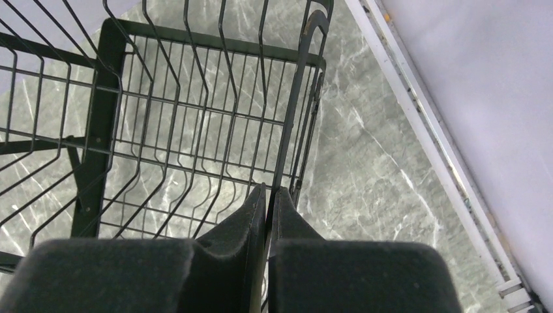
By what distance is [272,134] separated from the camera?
40.6 centimetres

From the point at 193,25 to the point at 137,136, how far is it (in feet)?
0.590

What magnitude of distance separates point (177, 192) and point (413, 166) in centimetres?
33.9

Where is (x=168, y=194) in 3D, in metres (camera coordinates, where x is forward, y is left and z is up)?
(0.412, 0.165, -0.058)

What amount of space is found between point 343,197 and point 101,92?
0.370 meters

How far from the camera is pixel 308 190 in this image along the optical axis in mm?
411

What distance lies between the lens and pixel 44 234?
0.452 metres

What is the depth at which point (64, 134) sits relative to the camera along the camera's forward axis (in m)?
0.434

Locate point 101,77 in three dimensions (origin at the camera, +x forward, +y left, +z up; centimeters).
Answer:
(38.4, 24.7, 10.6)

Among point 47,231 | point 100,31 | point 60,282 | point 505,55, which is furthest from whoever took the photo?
point 47,231

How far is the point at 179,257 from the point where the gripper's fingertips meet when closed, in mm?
118

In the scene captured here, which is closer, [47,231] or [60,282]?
[60,282]

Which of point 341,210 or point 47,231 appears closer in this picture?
point 341,210

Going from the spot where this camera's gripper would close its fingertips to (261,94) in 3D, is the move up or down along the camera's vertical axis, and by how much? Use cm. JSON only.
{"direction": "up", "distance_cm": 10.3}

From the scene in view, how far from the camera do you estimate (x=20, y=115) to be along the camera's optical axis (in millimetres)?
439

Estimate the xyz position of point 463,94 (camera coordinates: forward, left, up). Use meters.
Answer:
(0.343, -0.223, 0.074)

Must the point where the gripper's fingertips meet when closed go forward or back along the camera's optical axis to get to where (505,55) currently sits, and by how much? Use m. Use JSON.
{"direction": "forward", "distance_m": 0.107}

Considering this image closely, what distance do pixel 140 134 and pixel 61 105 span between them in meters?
0.142

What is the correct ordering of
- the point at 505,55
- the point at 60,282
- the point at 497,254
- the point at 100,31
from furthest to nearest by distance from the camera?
the point at 497,254
the point at 100,31
the point at 505,55
the point at 60,282

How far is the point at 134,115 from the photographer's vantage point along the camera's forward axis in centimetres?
41.2

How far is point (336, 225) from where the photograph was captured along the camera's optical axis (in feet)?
1.348

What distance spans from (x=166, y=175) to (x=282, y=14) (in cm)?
28.2

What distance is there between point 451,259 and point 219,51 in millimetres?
445

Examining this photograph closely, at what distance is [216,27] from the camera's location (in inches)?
15.79

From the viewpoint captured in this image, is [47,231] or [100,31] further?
[47,231]

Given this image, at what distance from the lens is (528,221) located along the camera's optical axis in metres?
0.353

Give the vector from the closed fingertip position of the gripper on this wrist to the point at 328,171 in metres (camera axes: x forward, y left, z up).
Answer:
(0.256, -0.073, -0.004)
